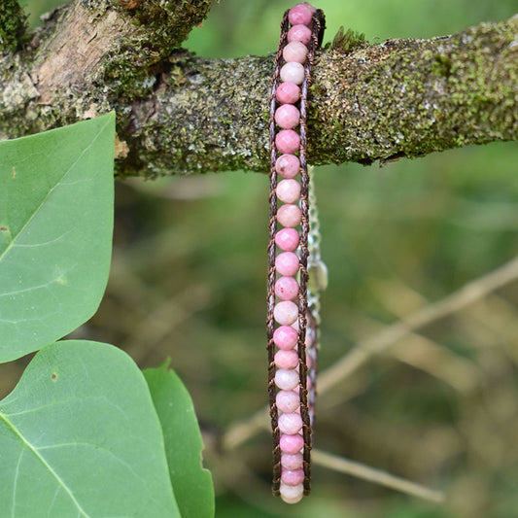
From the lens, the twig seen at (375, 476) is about 19 cm away.
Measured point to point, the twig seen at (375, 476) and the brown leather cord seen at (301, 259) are 6 cm apart.
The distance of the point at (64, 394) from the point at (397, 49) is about 8 cm.
